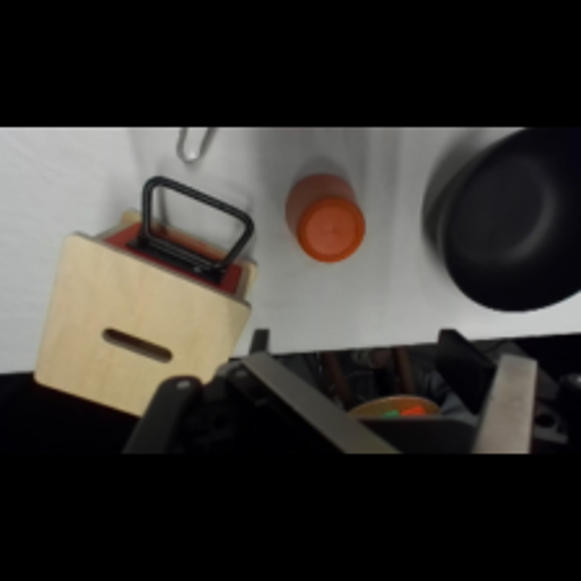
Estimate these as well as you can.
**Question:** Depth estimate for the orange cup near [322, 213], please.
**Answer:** 10.3 inches, roughly.

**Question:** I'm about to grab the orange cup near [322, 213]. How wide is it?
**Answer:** About 2.3 inches across.

